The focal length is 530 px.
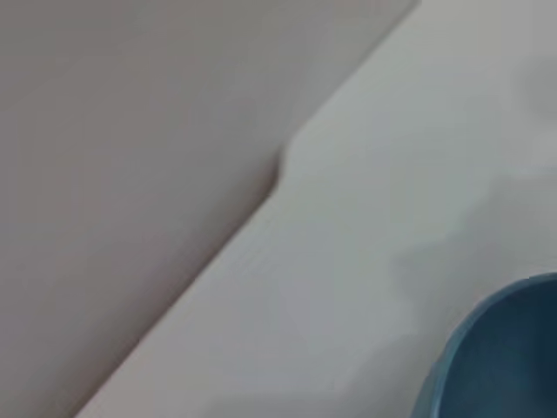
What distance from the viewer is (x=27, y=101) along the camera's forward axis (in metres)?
0.251

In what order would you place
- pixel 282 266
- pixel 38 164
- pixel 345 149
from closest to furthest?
1. pixel 38 164
2. pixel 282 266
3. pixel 345 149

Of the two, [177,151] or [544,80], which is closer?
[177,151]

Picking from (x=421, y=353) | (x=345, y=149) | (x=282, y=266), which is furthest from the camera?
(x=345, y=149)

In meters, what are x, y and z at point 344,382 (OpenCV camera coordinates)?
(0.042, 0.100, 0.312)

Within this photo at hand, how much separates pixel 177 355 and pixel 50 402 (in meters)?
0.085

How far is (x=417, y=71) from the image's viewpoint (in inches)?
18.77

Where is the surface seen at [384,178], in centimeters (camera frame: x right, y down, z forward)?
(8.5, -2.5, 40.6)

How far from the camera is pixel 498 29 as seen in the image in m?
0.493

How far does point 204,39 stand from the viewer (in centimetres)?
32.7

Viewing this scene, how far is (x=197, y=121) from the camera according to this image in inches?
13.83

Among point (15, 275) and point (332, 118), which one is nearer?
point (15, 275)

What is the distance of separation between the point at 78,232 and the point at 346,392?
18.0 cm

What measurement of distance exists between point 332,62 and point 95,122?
24.2 cm

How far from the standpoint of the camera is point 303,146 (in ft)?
1.460

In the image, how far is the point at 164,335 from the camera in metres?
0.356

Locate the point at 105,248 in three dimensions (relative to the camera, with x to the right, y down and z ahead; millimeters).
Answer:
(-103, 23, 329)

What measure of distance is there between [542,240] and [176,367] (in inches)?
9.81

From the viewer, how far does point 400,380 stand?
0.307 m

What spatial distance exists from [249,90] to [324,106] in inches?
4.28

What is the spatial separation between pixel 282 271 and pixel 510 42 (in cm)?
30.2

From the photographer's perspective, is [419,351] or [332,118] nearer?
[419,351]

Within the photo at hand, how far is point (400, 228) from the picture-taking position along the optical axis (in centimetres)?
37.3
